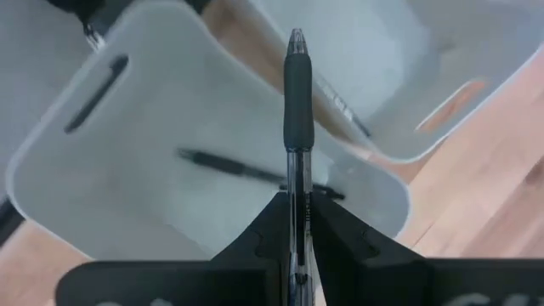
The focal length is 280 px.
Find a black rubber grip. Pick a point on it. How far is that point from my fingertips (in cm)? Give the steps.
Where the fingertips would meet: at (299, 201), depth ≈ 10.9 cm
Black rubber grip: at (297, 113), depth ≈ 9.6 cm
Ahead = object depth - fingertip depth = 9.6 - 10.9 = -1.3 cm
Right of the fingertips ≈ -0.2 cm
Down from the fingertips ≈ -3.3 cm
Straight-line distance = √(ahead² + right² + down²) = √((-1.3)² + (-0.2)² + (-3.3)²) = 3.6 cm
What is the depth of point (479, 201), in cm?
26.0
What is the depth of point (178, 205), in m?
0.223
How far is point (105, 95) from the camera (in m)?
0.167
